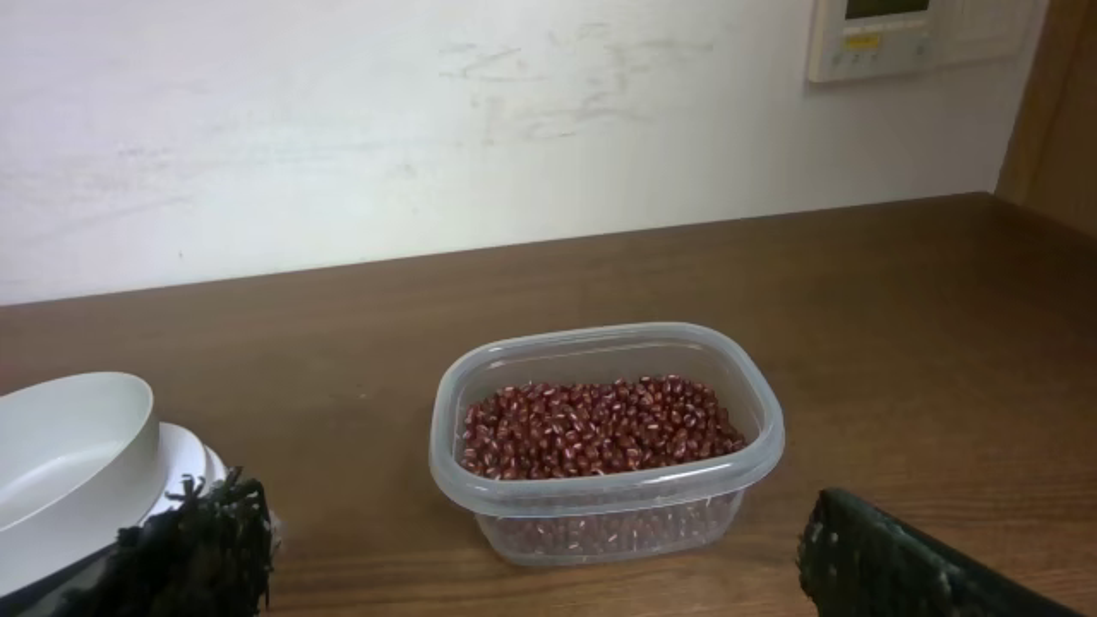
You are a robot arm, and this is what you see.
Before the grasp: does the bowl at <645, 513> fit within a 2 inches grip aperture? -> no
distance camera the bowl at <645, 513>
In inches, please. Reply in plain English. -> Somewhere near 9.6 inches.
